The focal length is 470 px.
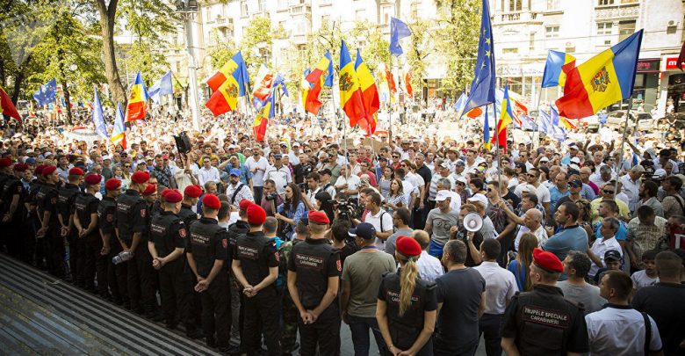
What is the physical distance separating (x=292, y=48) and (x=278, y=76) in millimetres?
30687

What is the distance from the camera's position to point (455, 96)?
146 ft

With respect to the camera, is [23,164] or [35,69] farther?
[35,69]

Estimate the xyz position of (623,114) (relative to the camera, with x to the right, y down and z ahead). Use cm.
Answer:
(1891, -425, 3134)

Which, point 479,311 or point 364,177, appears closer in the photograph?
point 479,311

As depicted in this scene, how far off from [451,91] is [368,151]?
93.0 ft

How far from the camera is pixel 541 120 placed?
16016mm

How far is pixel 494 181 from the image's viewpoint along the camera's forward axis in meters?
7.84

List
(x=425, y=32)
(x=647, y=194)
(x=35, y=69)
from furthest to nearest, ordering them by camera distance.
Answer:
(x=425, y=32)
(x=35, y=69)
(x=647, y=194)

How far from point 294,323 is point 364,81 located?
6.68m

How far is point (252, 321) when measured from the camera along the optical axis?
5488 mm

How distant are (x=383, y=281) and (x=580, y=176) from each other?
266 inches

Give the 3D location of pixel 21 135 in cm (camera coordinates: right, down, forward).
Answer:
(-1575, -207, 2289)

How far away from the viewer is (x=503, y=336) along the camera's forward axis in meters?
3.81

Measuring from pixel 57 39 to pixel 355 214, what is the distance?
25624mm

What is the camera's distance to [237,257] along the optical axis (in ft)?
17.8

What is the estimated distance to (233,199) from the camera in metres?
9.03

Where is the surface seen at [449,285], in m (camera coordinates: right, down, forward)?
(0.98, 0.98, 4.27)

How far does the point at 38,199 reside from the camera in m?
8.34

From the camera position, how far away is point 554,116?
16.4m

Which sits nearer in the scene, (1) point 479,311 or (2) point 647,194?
(1) point 479,311

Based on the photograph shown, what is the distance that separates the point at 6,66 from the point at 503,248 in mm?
31805

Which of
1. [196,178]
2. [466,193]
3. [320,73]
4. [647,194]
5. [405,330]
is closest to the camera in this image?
[405,330]
